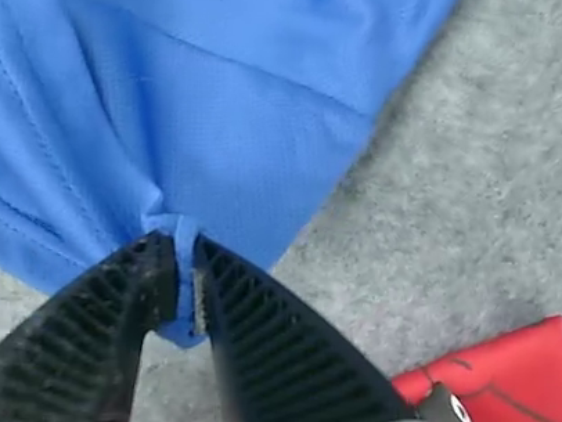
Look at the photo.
**Question:** Depth estimate for the point at (514, 296), please. No need to be exact. Tell me briefly.
**Answer:** Somewhere near 24cm.

**Question:** Is the point at (422, 14) at less than 43cm from the camera? (Y/N)
**Answer:** Y.

**Question:** Tell me how far into the scene the point at (56, 307) sits, measured from the camera. No need to be exact. Answer in a sentence.
**Answer:** I'd estimate 10cm.

**Question:** please estimate depth for the point at (348, 82)
No need to be exact. Tell me briefly.
**Answer:** Roughly 19cm.

**Question:** Check: the point at (349, 94) nearer than 10cm to camera? (Y/N)
**Answer:** N.

